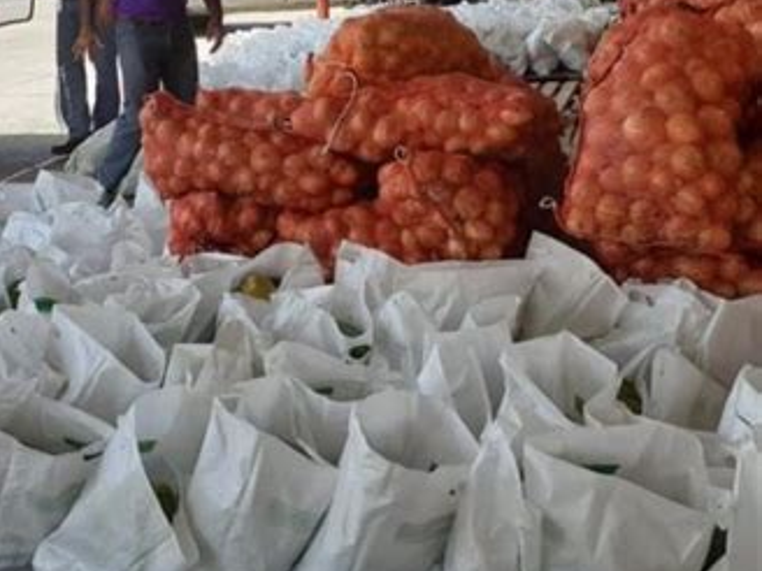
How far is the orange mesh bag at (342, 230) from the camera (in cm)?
251.2
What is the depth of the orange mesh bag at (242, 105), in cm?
276.6
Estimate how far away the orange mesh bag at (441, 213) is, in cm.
238.1
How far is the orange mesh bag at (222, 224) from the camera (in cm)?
266.4
